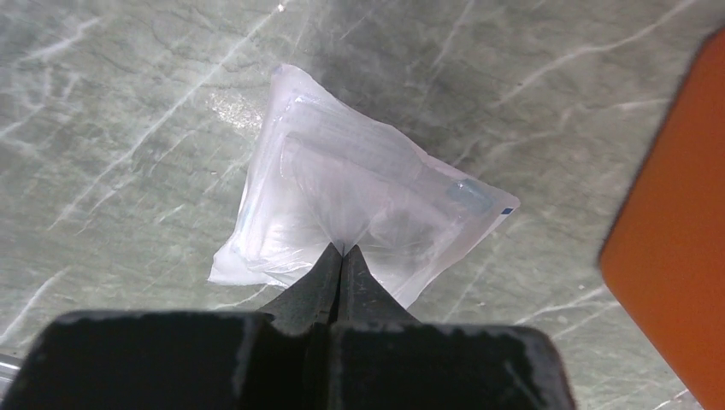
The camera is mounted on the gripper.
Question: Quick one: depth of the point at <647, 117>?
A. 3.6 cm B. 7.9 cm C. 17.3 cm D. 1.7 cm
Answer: C.

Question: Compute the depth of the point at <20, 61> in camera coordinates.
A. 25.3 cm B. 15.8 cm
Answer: B.

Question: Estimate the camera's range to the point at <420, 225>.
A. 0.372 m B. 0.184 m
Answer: B.

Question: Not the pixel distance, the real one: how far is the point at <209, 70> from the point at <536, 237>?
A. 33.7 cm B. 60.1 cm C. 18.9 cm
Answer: C.

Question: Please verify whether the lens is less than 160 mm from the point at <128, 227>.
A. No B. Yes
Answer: A.

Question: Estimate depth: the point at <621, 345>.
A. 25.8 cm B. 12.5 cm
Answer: A.

